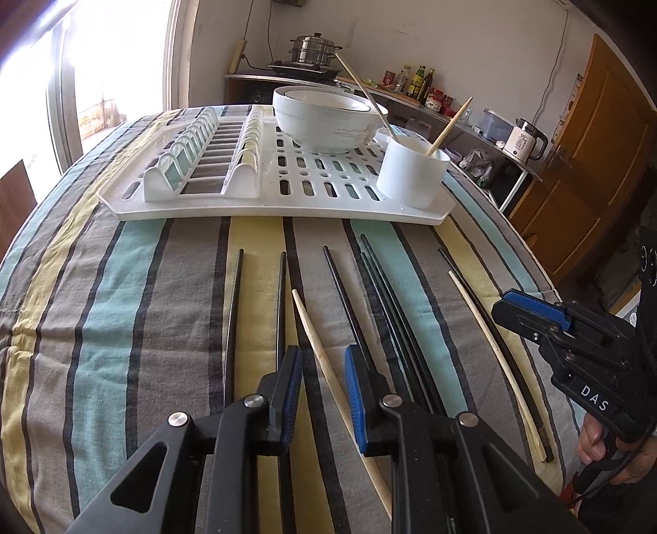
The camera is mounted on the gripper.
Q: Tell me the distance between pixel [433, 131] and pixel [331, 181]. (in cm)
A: 150.8 cm.
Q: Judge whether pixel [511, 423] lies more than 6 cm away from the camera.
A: Yes.
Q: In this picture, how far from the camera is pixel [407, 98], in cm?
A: 101.4 cm.
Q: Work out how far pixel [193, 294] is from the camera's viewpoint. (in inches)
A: 5.7 in.
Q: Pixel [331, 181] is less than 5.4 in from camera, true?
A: No.
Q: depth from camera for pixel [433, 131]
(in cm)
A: 127.5 cm.
